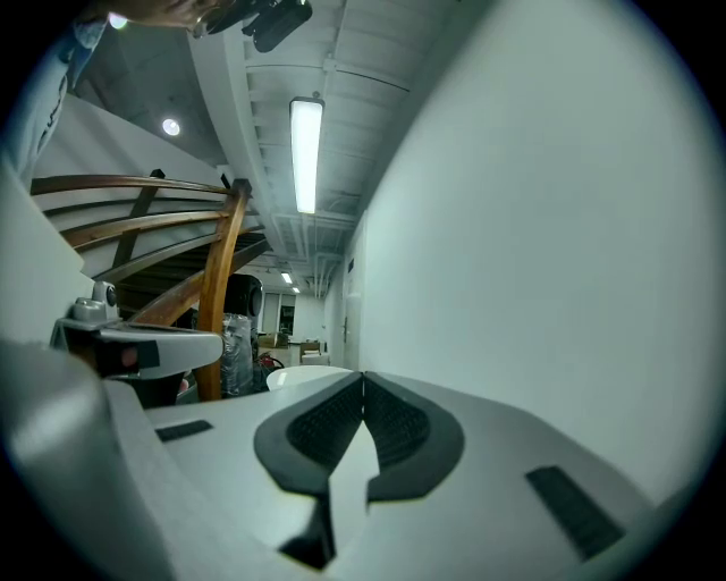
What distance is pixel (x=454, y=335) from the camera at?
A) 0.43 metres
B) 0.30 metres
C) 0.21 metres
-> A)
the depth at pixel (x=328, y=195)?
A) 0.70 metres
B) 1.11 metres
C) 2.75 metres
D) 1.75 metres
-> D)
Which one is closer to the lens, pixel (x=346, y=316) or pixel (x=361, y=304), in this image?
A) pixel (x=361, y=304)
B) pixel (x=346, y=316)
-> A)
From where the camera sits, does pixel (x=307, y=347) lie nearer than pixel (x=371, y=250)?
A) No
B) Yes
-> A)
